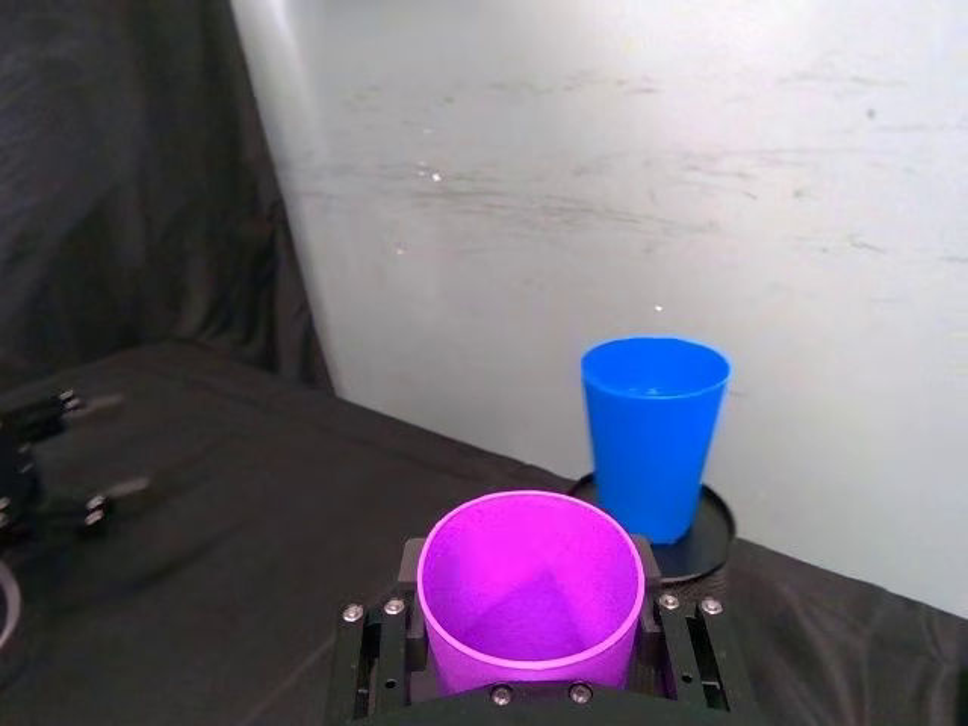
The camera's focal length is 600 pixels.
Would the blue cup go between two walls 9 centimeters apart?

yes

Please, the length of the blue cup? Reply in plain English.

It's 9.6 centimeters long.

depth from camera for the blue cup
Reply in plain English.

About 23.9 centimeters from the camera.

